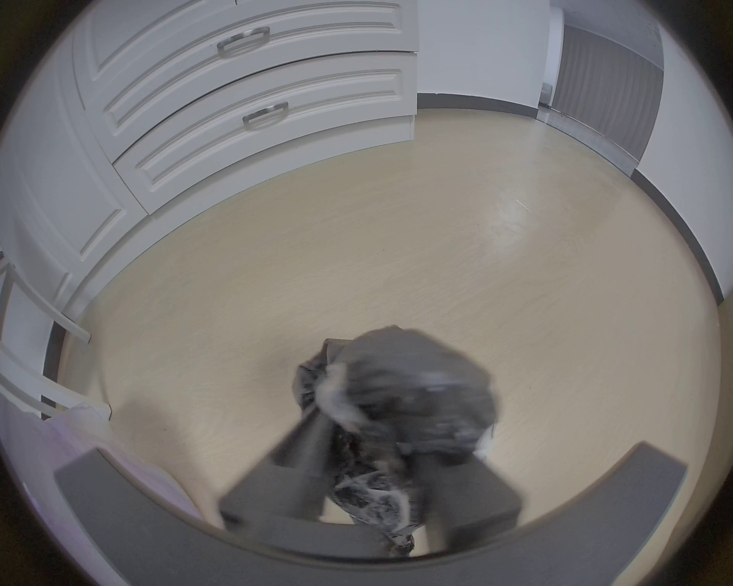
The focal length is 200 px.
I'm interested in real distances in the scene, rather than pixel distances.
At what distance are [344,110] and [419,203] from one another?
0.333 m

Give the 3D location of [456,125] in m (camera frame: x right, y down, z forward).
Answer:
(0.383, -0.711, 0.636)

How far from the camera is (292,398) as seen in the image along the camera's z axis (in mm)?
182

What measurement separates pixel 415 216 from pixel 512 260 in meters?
0.165

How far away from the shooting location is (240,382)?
19.3cm

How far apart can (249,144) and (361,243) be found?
1.306 ft

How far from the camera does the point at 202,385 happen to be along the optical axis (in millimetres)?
192

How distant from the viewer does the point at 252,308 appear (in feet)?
0.801

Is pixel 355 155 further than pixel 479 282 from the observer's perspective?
Yes

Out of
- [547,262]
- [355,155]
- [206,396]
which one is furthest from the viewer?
[355,155]

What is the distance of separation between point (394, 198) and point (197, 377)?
1.375ft

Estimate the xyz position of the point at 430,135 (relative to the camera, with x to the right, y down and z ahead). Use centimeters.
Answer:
(21.7, -53.6, 54.6)

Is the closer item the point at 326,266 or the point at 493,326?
the point at 493,326

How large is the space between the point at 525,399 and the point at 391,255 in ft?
0.769

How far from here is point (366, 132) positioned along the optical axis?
0.453m

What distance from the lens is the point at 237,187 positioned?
0.437 meters

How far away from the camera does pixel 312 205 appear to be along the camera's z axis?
14.04 inches

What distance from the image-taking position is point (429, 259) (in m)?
0.257

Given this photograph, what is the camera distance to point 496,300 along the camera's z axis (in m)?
0.215

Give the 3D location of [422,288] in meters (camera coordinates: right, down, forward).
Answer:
(0.067, -0.005, 0.234)

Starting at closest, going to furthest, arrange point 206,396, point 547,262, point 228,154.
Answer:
1. point 206,396
2. point 547,262
3. point 228,154

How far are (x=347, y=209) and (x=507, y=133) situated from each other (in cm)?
91.1

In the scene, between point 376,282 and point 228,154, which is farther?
point 228,154
